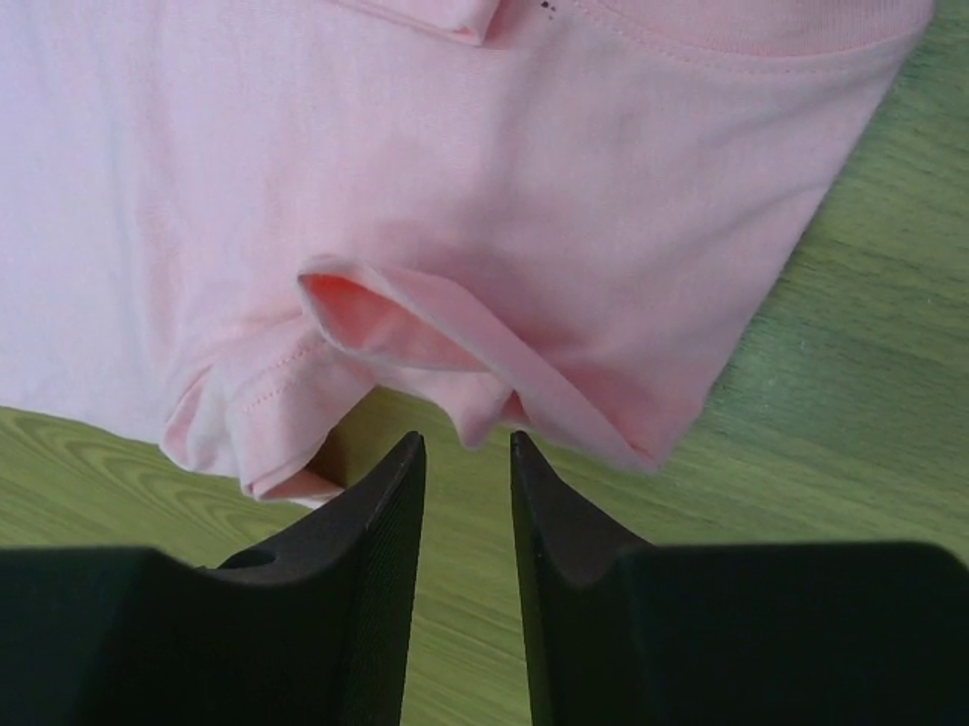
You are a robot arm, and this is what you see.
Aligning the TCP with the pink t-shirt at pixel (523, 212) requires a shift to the right.
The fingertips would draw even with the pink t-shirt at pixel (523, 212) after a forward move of 49 millimeters.
